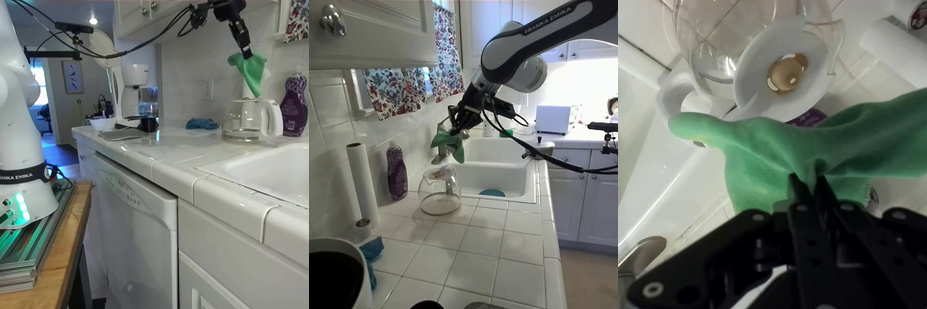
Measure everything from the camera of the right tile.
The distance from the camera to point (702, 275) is 3.5 inches.
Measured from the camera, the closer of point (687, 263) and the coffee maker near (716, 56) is point (687, 263).
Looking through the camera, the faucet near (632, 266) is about 23.9 inches away.
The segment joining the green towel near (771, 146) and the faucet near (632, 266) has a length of 22.4 inches.
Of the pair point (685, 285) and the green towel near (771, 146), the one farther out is the green towel near (771, 146).
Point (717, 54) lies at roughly 15.0 inches from the camera.
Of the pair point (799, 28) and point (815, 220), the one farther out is point (799, 28).
